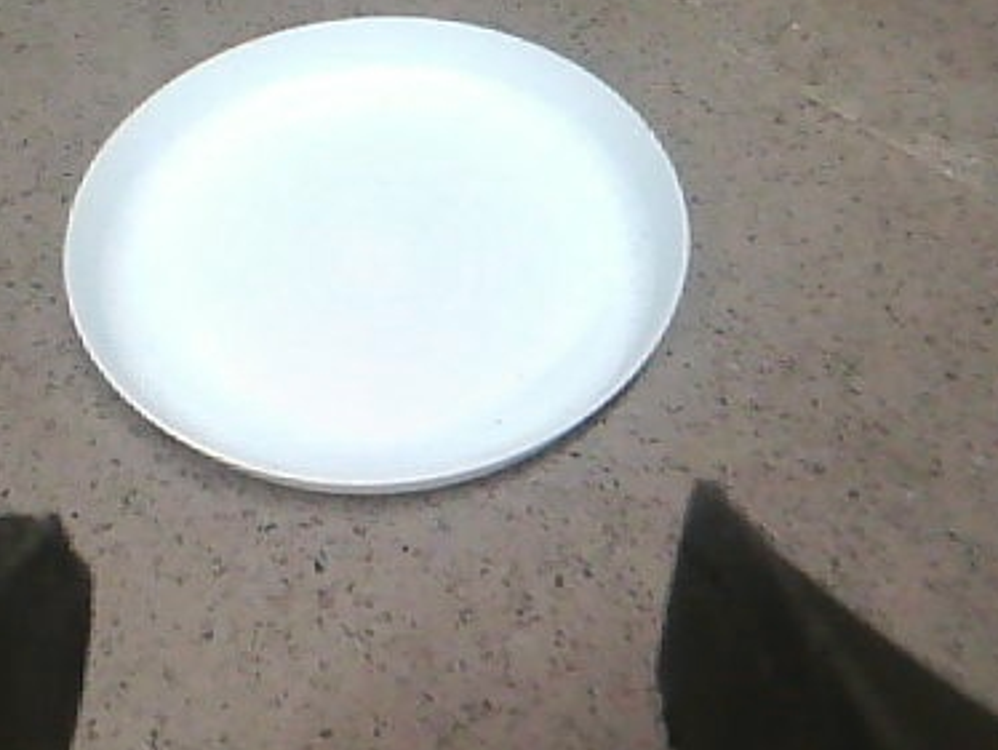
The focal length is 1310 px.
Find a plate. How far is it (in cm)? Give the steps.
Position in the image: (377, 252)
Edges: (65, 254), (687, 254)
Apparent size = 687 - 65 = 622 px
Actual size ~ 18.1 cm
Depth = focal length * actual size / apparent size = 1310 * 18.1 / 622 = 38.1 cm
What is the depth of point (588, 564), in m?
0.336
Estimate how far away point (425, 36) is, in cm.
44.1
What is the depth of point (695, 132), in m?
0.430
